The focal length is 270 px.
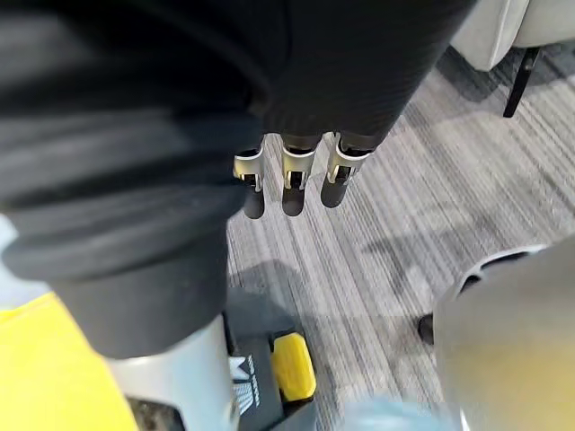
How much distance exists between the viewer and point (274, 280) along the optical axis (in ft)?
2.092

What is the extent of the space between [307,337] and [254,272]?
0.195 metres

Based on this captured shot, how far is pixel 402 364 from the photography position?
1.613ft

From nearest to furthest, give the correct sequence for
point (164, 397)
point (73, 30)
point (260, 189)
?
point (73, 30), point (164, 397), point (260, 189)

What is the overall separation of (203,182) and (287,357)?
540mm

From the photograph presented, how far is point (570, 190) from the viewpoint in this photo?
45.5cm

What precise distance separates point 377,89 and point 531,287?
0.128m

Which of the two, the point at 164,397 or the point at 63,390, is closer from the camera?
the point at 164,397

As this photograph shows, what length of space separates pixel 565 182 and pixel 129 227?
26.41 inches

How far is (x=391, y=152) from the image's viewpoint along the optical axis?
1.972 feet

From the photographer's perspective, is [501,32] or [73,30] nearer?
[73,30]

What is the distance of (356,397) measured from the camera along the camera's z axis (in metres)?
0.506

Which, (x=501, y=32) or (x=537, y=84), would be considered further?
(x=537, y=84)

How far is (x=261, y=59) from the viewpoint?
0.050 m

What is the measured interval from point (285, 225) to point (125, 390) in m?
0.602

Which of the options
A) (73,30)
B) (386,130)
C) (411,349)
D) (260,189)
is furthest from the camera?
(411,349)

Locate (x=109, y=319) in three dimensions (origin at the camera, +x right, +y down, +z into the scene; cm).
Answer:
(-3.5, 1.9, 5.5)

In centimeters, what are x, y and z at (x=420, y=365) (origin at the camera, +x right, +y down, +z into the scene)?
(24.9, 24.7, 48.0)

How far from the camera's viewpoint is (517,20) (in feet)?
1.098

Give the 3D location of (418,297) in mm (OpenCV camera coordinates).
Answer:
(259, 133, 508)

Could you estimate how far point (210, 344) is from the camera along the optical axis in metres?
0.067

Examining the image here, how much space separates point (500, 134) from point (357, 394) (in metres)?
0.572

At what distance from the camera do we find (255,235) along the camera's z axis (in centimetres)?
69.2
